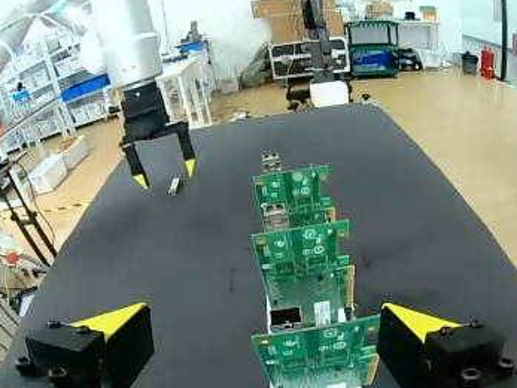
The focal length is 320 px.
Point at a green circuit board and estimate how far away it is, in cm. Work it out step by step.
Pixel: (291, 200)
Endpoints: (258, 204), (322, 193)
Span in the image = sqrt((322 - 258)^2 + (204 - 193)^2) = 65 px
True span: about 5.8 cm
Depth = focal length * true span / span in the image = 320 * 5.8 / 65 = 28.6 cm
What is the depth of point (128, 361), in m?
0.081
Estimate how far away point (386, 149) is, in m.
0.572
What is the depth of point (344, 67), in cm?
338.2
